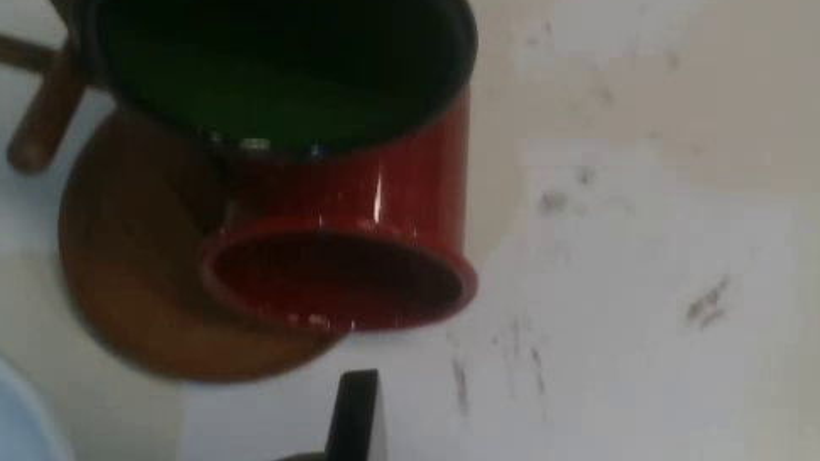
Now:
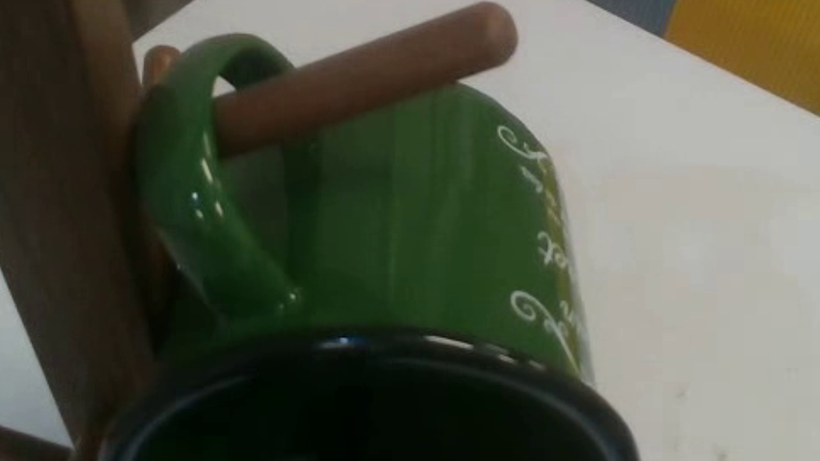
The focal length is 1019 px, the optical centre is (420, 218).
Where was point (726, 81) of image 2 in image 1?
out of view
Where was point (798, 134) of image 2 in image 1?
out of view
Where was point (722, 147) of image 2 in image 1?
out of view
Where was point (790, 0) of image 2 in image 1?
out of view
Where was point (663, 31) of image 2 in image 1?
out of view
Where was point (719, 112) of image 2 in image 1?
out of view
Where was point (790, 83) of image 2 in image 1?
out of view
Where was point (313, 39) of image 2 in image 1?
out of view
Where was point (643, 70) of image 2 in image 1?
out of view
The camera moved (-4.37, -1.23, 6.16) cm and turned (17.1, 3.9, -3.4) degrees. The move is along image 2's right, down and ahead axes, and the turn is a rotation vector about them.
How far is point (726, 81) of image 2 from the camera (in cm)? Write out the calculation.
In image 1: out of view, so can't triangulate
Estimated depth ~ 65.6 cm
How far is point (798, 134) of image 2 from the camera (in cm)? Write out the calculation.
In image 1: out of view, so can't triangulate
Estimated depth ~ 62.7 cm
